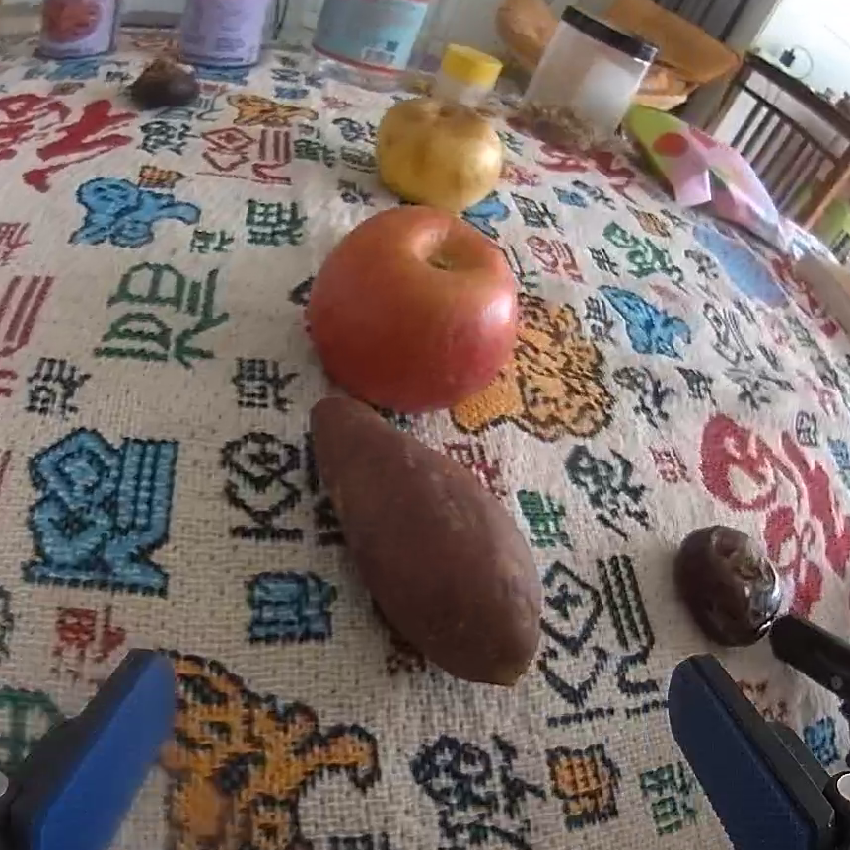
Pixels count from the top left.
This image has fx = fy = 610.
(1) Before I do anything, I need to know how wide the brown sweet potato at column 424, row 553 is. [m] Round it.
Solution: My estimate is 0.04m.
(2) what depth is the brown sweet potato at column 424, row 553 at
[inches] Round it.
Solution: 5in.
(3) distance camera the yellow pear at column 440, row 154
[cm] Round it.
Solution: Its depth is about 26cm.
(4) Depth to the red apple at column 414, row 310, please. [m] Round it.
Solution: The camera is 0.17m from the red apple at column 414, row 310.
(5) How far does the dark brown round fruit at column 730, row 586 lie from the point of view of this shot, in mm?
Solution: I'd say 183mm.
